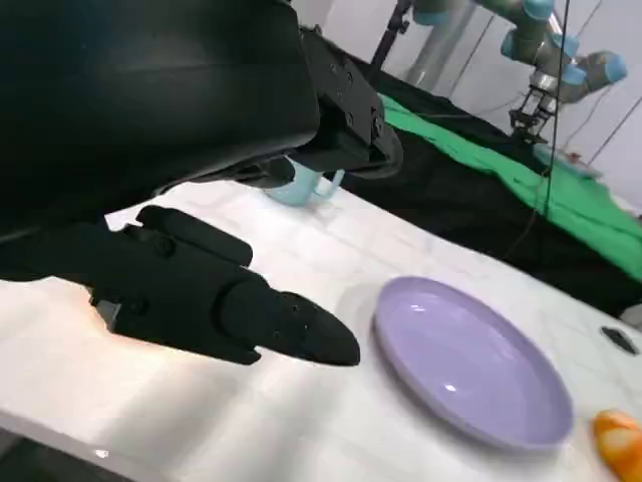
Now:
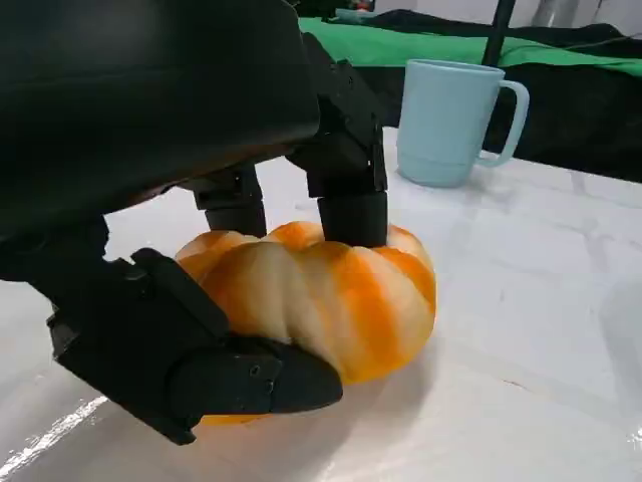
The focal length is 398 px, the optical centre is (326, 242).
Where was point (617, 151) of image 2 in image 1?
[422, 198]
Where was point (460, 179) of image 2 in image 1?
[302, 201]
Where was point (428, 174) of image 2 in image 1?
[280, 194]
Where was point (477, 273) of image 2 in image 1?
[287, 263]
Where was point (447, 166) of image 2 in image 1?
[293, 192]
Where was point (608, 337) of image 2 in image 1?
[338, 305]
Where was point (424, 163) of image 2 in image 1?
[279, 187]
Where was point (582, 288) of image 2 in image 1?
[340, 280]
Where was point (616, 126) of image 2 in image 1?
[424, 181]
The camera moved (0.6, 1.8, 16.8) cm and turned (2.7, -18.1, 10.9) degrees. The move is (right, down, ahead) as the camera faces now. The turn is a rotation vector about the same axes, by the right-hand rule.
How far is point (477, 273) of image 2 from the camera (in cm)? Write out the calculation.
In image 1: (287, 263)
Lens distortion: small
With the camera's turn undone = (287, 263) rotated by (-2.7, 18.1, -10.9) degrees = (420, 278)
Disparity in x = 420 - 477 = -57 px
Pixels from centre = 420 - 326 = 94 px
Depth = (focal length · move right - pixels from centre · move ahead) / disparity = (398 · 0.6 - 94 · 16.8) / (-57) = (238.8 - 1579.2) / (-57) = -1340.4 / (-57) = 23.5 cm
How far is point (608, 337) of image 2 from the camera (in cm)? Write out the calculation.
In image 1: (338, 305)
Lens distortion: small
With the camera's turn undone = (338, 305) rotated by (-2.7, 18.1, -10.9) degrees = (484, 313)
Disparity in x = 484 - 608 = -124 px
Pixels from centre = 484 - 326 = 158 px
Depth = (focal length · move right - pixels from centre · move ahead) / disparity = (398 · 0.6 - 158 · 16.8) / (-124) = (238.8 - 2654.4) / (-124) = -2415.6 / (-124) = 19.5 cm
